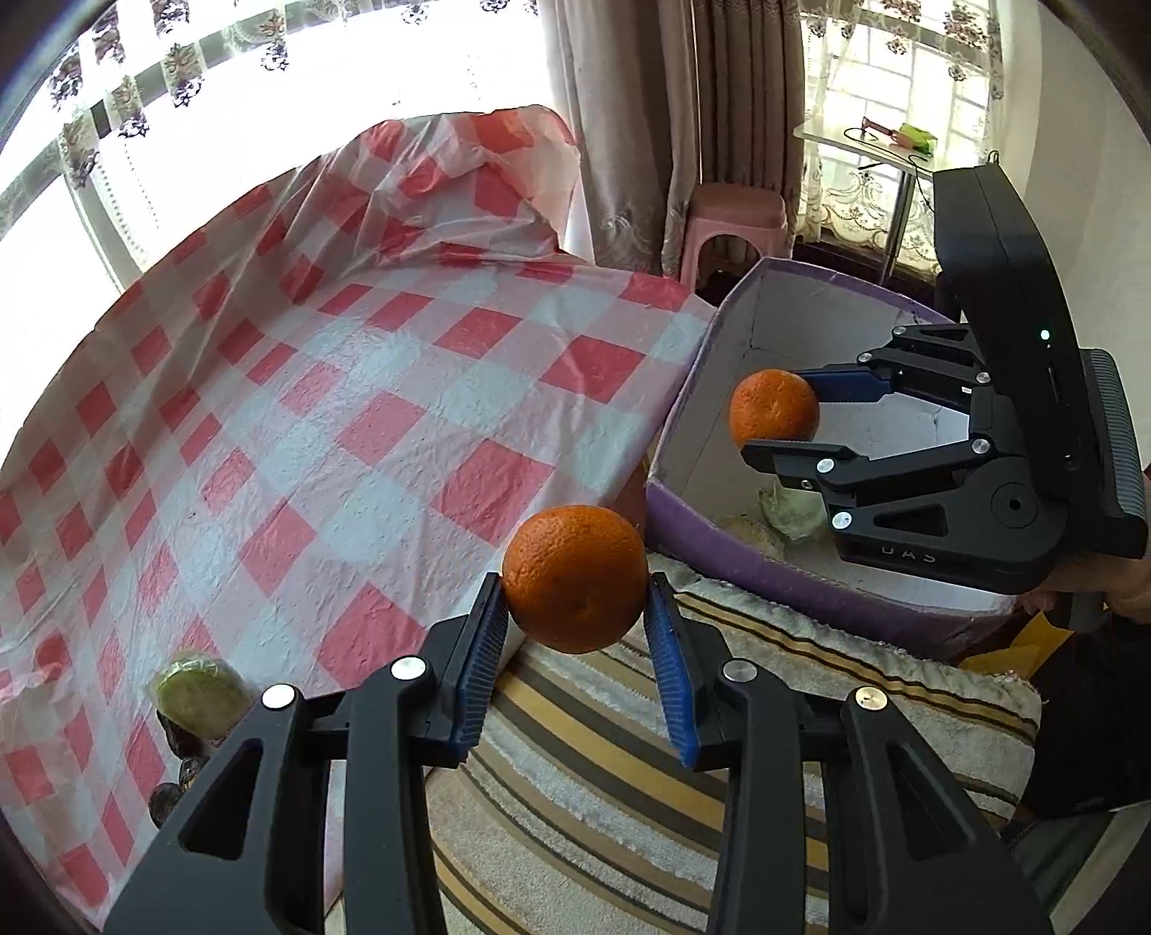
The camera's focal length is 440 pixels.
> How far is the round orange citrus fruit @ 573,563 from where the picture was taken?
10.8cm, roughly.
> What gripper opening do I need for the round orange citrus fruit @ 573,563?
3.8cm or so.
